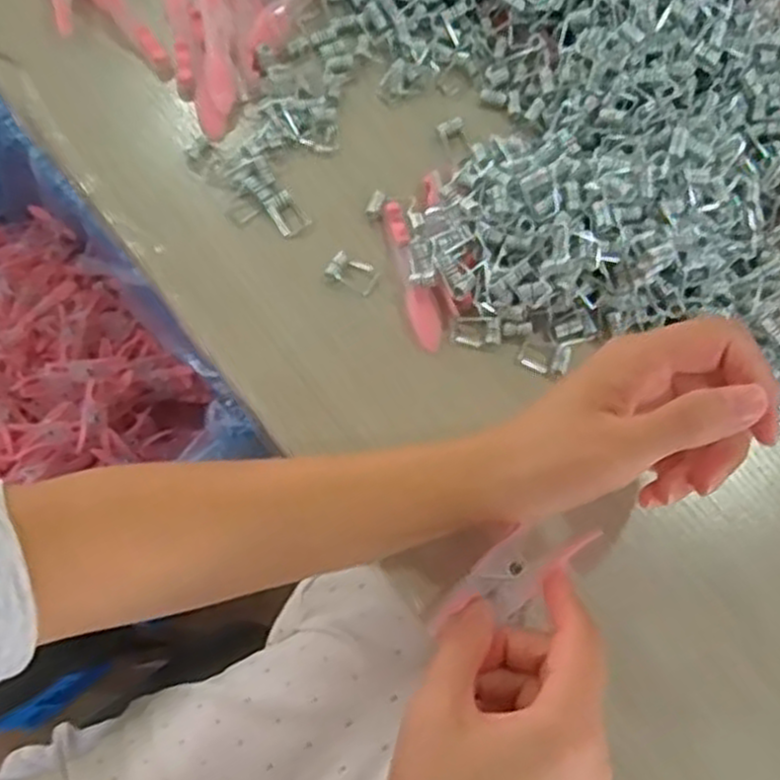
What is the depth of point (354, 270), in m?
0.380
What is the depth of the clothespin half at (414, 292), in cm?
37.8
